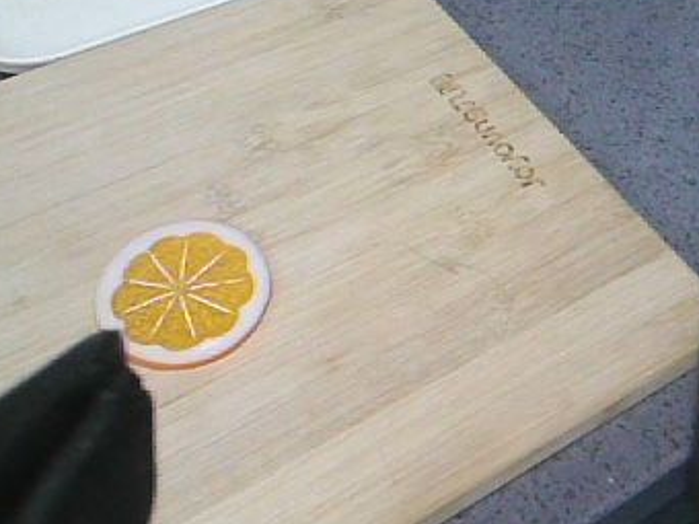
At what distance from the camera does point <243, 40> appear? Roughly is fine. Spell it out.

forty-three centimetres

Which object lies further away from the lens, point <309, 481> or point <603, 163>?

point <603, 163>

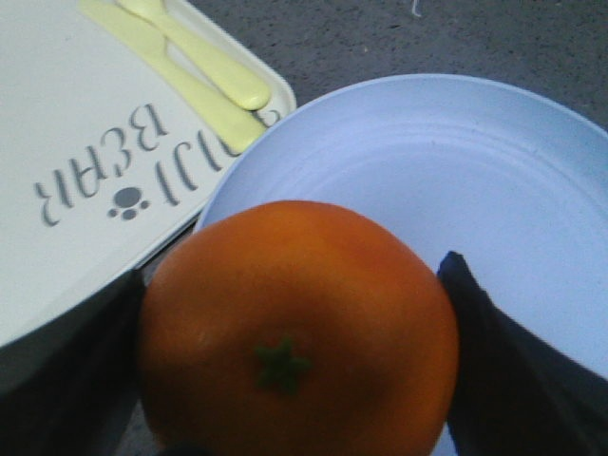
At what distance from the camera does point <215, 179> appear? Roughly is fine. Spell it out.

twenty-five centimetres

